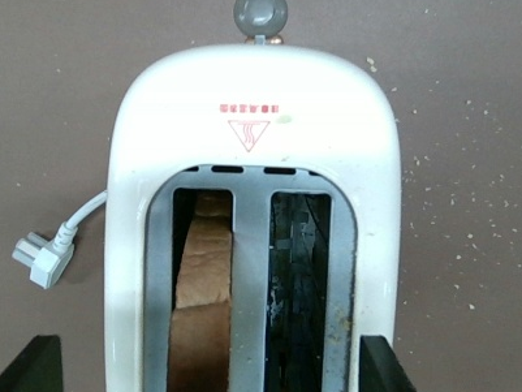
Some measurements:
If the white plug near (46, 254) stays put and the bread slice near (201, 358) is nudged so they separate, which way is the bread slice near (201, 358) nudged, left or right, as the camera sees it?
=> right
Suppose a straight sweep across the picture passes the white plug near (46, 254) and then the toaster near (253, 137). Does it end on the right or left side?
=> right
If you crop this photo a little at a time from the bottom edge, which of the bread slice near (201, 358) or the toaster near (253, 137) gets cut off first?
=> the bread slice
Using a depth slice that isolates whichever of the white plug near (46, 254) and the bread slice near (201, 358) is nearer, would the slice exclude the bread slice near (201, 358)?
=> no
